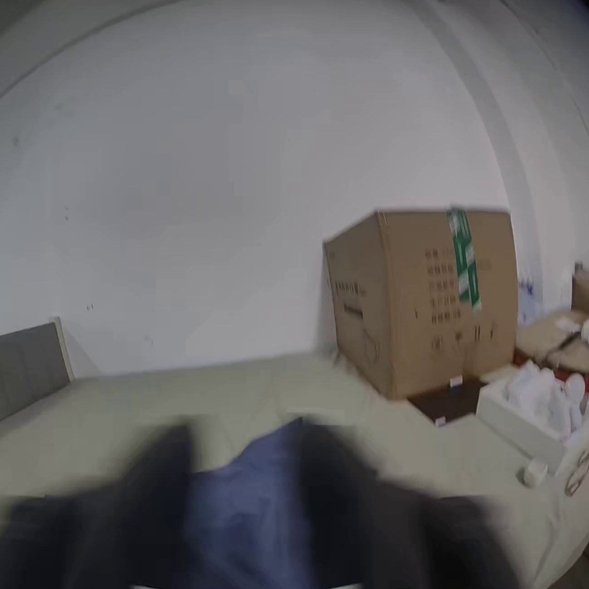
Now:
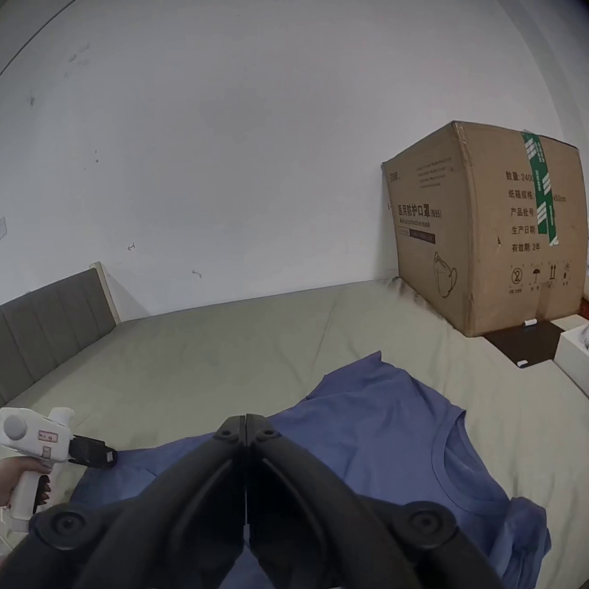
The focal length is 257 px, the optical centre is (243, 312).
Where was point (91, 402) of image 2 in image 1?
[44, 451]
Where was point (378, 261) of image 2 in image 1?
[317, 332]
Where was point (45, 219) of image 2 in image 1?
[11, 265]
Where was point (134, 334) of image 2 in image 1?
[85, 392]
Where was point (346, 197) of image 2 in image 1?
[289, 275]
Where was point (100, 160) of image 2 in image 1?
[69, 218]
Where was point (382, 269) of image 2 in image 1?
[321, 338]
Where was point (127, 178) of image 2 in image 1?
[92, 240]
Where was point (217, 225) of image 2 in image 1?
[170, 296]
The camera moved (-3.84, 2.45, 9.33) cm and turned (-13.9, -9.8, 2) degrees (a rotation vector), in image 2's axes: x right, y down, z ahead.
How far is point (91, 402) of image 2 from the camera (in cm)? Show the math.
Same point in image 1: (44, 451)
Lens distortion: too large to triangulate
Depth ≈ 60.6 cm
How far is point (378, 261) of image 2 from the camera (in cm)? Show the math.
Same point in image 1: (317, 332)
Lens distortion: too large to triangulate
Depth ≈ 101.4 cm
